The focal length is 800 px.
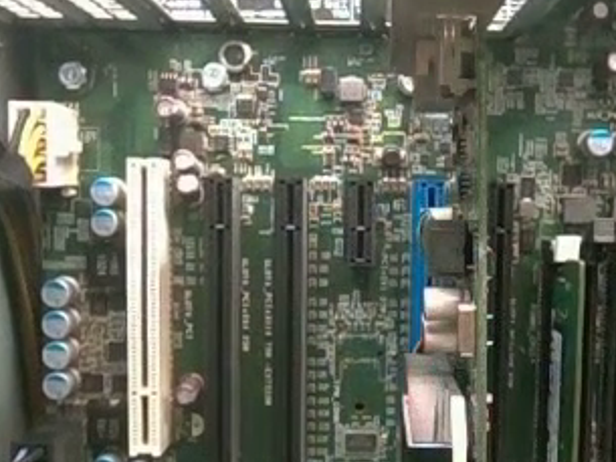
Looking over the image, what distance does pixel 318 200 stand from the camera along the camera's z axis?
0.792 feet

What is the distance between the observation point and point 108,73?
0.244m

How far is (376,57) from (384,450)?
0.120 m

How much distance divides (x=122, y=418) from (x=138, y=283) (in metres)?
0.043

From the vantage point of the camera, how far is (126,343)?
0.810 feet

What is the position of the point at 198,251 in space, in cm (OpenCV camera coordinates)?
(-3.2, 0.6, 24.4)

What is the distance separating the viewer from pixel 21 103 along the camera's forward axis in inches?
8.79

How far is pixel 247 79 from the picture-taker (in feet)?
0.794

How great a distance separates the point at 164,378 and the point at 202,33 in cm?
10.3

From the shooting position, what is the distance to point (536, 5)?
19.3 cm

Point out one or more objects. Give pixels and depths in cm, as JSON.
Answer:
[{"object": "motherboard", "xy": [301, 366], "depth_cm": 24.2}]

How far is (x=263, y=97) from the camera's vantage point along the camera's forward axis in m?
0.241

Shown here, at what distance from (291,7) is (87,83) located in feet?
0.227

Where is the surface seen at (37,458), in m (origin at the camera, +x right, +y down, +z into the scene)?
(-0.074, 0.063, 0.227)

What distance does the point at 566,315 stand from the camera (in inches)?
8.37
